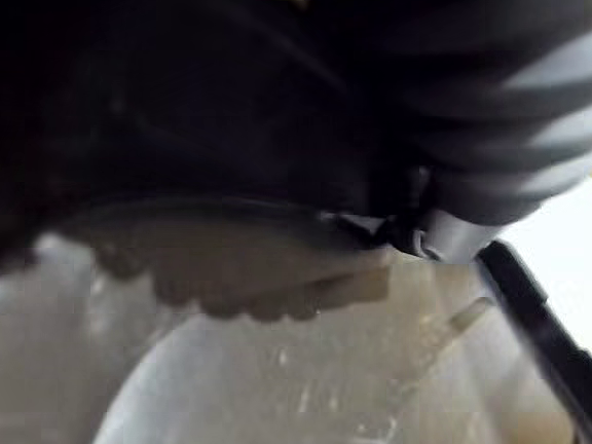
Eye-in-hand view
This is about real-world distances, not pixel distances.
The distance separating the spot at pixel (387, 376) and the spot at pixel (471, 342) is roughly 56 mm.
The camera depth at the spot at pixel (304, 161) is 101 mm.
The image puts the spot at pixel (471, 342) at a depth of 147 mm.
